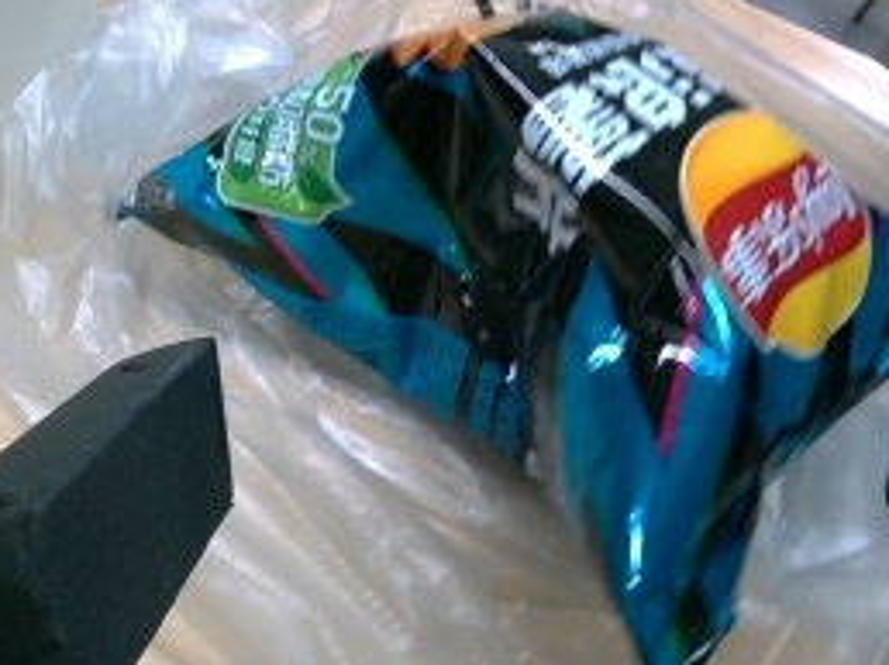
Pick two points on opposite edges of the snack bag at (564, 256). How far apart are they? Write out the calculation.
Actual size ~ 14.1 cm
Endpoints: (341, 61), (789, 454)
Size in the image = sqrt((789 - 341)**2 + (454 - 61)**2) = 596 px
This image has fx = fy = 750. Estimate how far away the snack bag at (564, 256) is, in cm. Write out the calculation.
Distance from the camera = focal length * actual size / size in the image = 750 * 14.1 / 596 = 17.7 cm
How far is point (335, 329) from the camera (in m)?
0.22
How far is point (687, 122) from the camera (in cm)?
16.4
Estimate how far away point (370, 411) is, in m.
0.22
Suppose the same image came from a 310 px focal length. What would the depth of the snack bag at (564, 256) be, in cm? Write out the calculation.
Distance from the camera = focal length * actual size / size in the image = 310 * 14.1 / 596 = 7.3 cm
